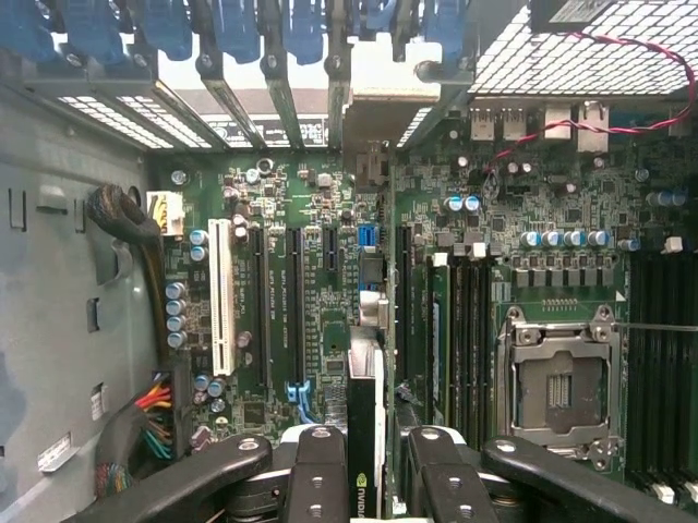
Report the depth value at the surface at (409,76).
0.135 meters
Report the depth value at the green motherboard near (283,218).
0.245 meters
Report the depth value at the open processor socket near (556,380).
0.255 meters
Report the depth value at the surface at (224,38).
0.121 meters
